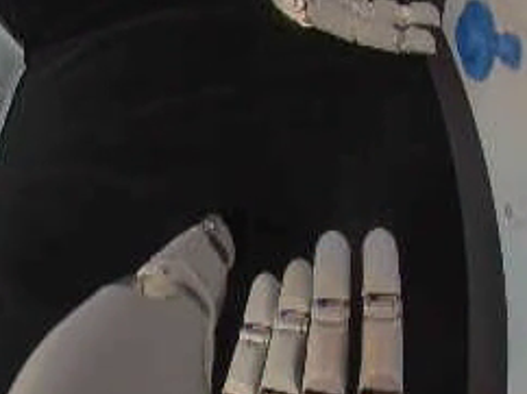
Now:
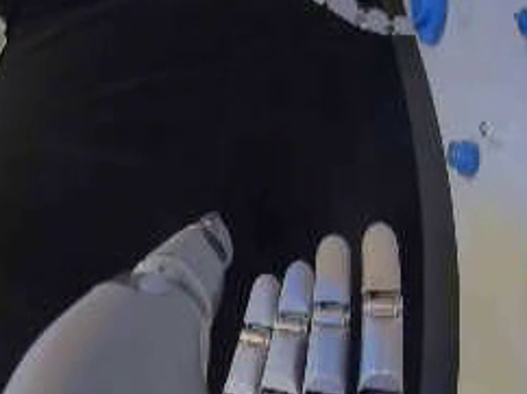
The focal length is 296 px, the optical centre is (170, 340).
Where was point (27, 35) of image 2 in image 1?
[46, 61]
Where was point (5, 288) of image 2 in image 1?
[34, 319]
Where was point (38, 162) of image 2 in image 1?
[64, 190]
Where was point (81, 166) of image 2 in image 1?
[109, 195]
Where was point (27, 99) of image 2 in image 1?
[50, 124]
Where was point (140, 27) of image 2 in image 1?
[162, 49]
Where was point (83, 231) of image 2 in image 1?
[114, 264]
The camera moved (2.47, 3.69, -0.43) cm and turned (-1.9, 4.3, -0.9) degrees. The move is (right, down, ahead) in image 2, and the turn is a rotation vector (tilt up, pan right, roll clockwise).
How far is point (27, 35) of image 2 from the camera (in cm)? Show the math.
Match in image 1: (46, 61)
Lens distortion: too large to triangulate
Depth by eye ≈ 101.0 cm
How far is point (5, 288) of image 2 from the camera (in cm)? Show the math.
Match in image 1: (34, 319)
Lens distortion: too large to triangulate
Depth by eye ≈ 72.6 cm
